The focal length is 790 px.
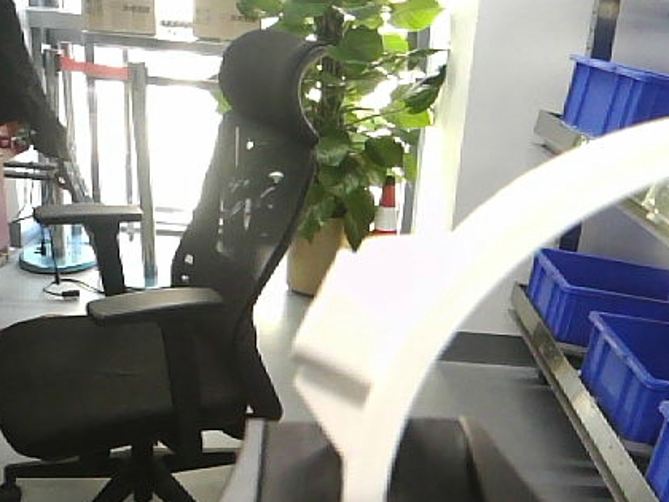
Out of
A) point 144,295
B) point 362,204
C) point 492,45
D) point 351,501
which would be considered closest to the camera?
point 351,501

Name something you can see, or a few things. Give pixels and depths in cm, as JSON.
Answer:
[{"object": "leafy green potted plant", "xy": [354, 51], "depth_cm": 260.8}]

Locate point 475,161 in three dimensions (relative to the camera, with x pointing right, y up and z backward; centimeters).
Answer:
(41.6, 26.3, -231.1)

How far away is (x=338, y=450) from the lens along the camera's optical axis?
0.302ft

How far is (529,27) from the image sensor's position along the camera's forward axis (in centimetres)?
217.8

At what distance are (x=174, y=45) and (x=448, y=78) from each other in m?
0.97

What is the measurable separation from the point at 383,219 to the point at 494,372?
2.149ft

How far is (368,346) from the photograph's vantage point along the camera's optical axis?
9.0 centimetres

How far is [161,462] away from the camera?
174.1 centimetres

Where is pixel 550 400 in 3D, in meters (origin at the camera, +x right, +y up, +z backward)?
(0.657, -0.456, -2.372)

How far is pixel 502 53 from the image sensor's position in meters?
2.21

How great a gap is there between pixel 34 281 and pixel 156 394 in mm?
1676

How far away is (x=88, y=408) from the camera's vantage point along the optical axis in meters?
1.47

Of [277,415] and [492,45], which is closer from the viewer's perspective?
[277,415]

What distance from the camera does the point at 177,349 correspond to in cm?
143.0

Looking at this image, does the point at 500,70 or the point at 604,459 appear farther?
the point at 500,70

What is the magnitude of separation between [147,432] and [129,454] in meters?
0.33

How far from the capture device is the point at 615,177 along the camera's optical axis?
88 millimetres
